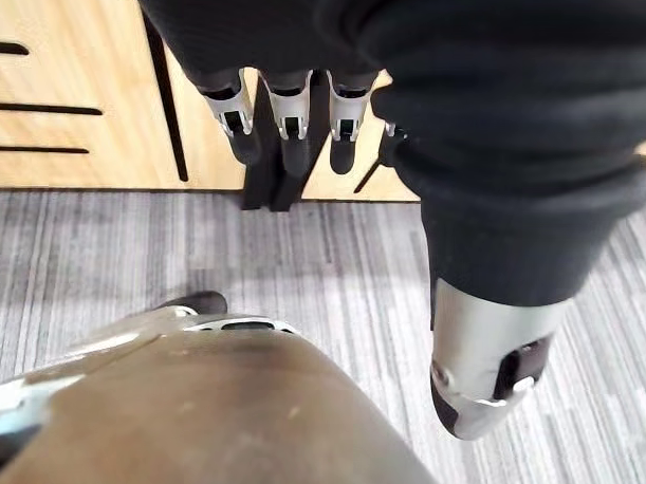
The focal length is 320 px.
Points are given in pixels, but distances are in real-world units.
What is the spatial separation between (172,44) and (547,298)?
0.363 ft

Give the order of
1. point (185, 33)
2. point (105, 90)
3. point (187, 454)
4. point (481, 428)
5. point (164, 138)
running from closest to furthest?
1. point (185, 33)
2. point (481, 428)
3. point (187, 454)
4. point (105, 90)
5. point (164, 138)

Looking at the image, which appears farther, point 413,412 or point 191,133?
point 413,412

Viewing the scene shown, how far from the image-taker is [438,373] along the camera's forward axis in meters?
0.102

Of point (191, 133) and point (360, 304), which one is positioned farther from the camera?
point (360, 304)

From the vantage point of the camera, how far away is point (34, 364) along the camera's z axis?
1.866 ft

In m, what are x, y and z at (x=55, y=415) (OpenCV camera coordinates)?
(-0.134, 0.087, 0.160)

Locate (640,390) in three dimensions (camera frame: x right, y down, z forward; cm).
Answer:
(89.9, 42.1, 87.5)

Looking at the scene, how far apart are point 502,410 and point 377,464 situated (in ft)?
0.225

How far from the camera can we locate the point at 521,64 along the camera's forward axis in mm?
47

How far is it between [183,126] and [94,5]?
183 mm

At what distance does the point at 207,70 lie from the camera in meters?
0.092

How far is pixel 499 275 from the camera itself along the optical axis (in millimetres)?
71

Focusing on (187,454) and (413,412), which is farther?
(413,412)

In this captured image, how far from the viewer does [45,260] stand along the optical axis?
620 millimetres

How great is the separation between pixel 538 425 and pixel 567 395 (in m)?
0.124

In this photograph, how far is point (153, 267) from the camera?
0.662 m

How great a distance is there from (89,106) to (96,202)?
28.5 cm

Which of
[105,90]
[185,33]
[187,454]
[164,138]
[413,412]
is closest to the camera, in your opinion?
[185,33]

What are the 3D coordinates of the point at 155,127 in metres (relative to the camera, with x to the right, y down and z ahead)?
(-0.258, -0.177, 0.504)

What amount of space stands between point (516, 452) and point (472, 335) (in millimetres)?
911

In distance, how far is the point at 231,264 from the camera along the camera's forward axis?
70.4 cm

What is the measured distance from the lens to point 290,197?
71.0 cm
